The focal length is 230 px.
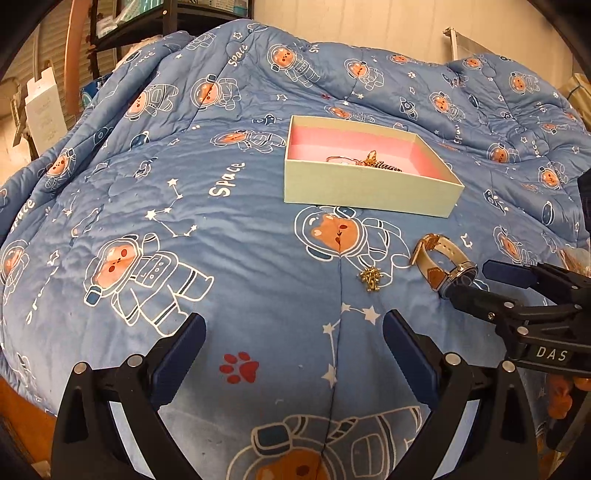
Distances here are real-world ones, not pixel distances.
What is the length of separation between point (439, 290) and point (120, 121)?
0.550 metres

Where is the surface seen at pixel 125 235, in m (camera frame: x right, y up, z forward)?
(-0.166, 0.014, 0.177)

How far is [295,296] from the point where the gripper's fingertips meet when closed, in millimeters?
21

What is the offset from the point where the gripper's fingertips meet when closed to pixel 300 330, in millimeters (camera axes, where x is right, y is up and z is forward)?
(4, -16, 3)

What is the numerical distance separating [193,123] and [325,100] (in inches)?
12.09

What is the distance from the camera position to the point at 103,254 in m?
0.158

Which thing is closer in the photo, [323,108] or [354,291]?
[354,291]

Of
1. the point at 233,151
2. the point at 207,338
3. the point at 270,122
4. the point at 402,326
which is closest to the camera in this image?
the point at 402,326

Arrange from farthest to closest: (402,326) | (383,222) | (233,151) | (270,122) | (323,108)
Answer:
(323,108) > (270,122) > (233,151) > (383,222) > (402,326)

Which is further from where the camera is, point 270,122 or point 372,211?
point 270,122

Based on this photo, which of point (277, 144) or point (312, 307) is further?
point (277, 144)

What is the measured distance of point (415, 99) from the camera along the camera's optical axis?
43.5cm

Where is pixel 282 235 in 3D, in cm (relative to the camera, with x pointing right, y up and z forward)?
(-1.1, 1.2, 19.1)

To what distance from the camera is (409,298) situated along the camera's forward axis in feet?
0.508

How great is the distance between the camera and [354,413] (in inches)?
3.83

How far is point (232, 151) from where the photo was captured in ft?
0.962

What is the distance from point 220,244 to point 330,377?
12.8cm

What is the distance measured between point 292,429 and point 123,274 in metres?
0.167

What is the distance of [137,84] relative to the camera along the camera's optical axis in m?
0.292

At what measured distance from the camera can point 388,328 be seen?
10.6cm

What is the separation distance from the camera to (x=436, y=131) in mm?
448

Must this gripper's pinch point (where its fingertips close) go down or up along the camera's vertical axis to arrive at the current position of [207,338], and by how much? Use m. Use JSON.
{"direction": "down", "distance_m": 0.019}

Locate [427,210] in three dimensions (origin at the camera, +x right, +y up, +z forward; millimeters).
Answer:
(150, 43, 223)

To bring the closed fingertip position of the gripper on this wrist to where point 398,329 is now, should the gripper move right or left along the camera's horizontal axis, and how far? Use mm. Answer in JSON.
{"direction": "right", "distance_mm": 49}

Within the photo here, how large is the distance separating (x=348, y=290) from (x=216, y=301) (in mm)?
93

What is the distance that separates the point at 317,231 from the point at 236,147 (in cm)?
19.8

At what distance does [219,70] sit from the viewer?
340mm
